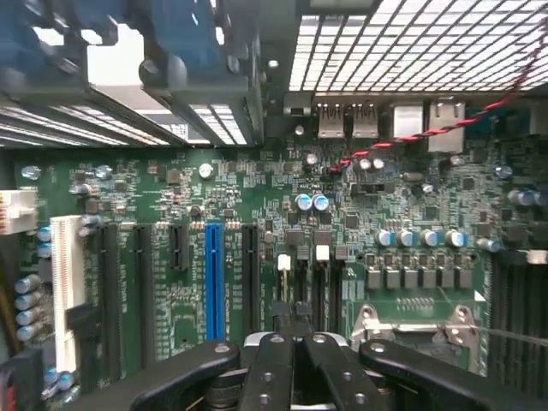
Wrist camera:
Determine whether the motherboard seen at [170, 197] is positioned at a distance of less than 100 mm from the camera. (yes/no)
no
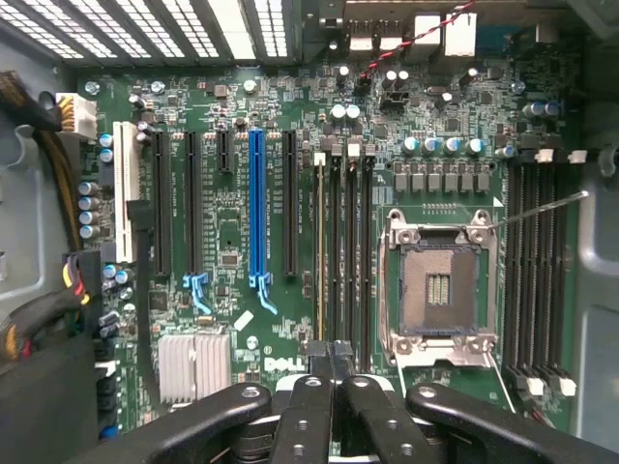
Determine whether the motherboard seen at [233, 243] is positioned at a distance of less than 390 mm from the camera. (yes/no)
yes
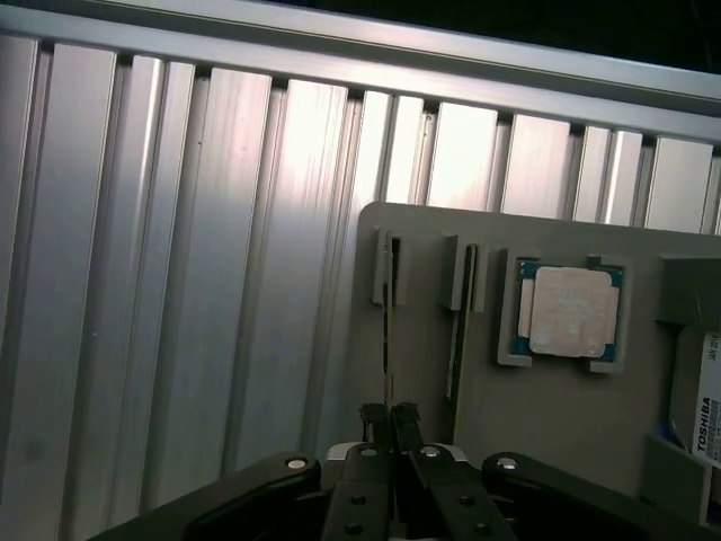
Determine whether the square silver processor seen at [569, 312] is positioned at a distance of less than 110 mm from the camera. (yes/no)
no
